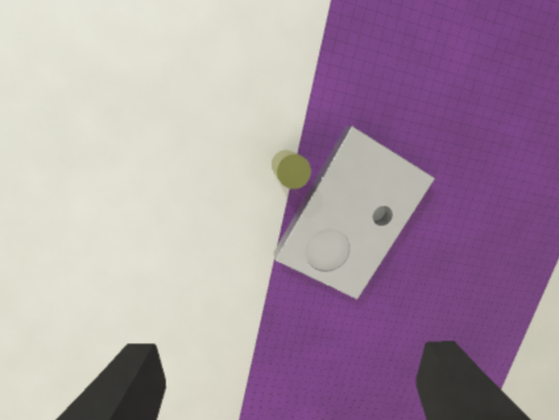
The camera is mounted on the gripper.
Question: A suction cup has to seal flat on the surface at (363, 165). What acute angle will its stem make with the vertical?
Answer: 0 deg

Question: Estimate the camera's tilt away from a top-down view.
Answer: 15 deg

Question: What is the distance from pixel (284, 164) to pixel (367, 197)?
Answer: 8 cm

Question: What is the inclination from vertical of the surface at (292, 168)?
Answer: 90 deg

